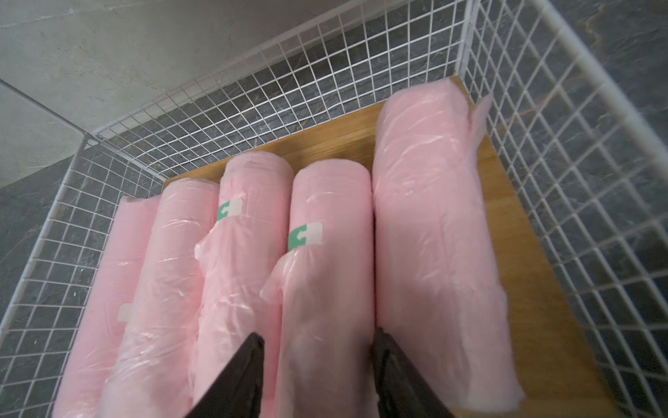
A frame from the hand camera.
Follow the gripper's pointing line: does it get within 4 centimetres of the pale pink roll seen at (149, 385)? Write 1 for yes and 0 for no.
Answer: 0
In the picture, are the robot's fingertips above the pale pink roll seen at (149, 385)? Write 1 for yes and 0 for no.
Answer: 1
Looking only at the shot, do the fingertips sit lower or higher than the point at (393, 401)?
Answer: higher
